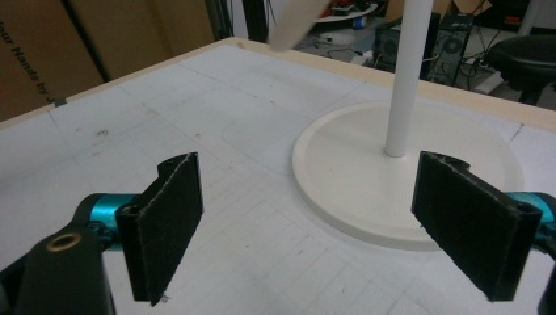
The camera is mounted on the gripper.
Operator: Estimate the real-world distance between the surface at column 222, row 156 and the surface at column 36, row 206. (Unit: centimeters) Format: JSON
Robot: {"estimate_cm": 20.5}
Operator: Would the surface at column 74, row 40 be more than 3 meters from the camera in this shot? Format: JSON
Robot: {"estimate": false}
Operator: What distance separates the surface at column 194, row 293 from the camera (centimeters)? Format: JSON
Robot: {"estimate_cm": 20.8}
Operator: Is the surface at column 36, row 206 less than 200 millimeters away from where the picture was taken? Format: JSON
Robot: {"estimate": false}
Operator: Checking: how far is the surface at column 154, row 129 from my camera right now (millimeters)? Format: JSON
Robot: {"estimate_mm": 404}
